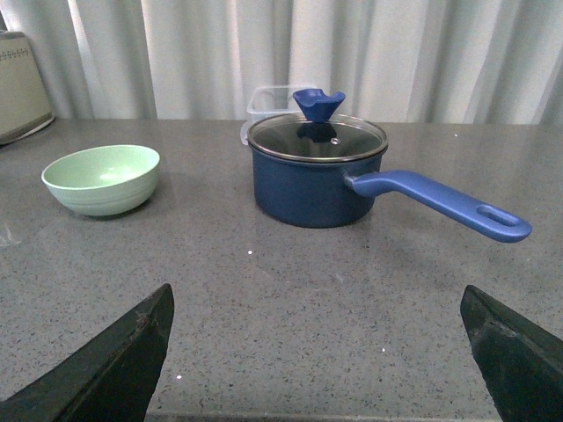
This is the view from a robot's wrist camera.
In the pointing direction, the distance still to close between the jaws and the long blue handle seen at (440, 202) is 0.170 m.
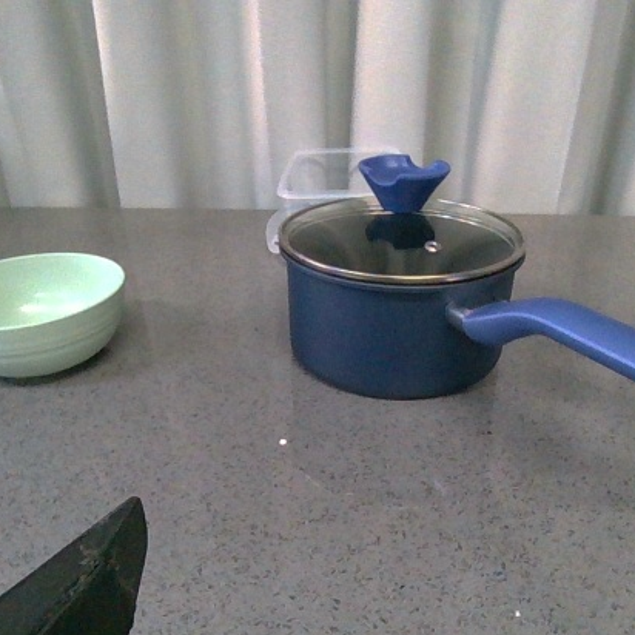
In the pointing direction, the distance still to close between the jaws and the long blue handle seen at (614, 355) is 0.170 m.
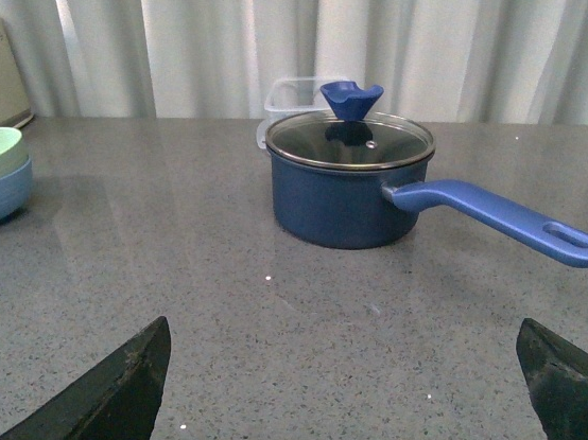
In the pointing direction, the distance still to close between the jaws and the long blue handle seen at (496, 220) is 0.168 m.
